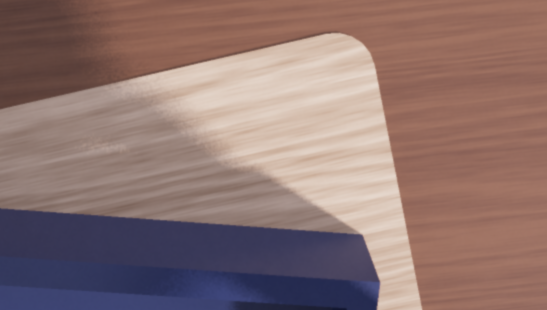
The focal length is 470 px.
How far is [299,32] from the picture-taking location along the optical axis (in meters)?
0.142

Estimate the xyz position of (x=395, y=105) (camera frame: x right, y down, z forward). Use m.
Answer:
(0.039, -0.016, 0.145)

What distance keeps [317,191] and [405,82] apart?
4.4 centimetres

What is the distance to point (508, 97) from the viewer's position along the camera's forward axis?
14.3 centimetres

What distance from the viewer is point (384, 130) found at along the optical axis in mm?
146

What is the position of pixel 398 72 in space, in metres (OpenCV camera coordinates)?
(0.039, -0.026, 0.143)

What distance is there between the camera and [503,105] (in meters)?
0.143

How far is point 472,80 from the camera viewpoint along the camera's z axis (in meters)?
0.142

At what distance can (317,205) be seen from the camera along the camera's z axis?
152mm

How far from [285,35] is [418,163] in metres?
0.058

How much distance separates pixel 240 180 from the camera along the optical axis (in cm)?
15.2

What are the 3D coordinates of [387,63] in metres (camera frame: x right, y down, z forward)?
(0.035, -0.028, 0.143)

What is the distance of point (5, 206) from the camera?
6.19 inches

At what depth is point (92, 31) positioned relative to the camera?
0.479 feet
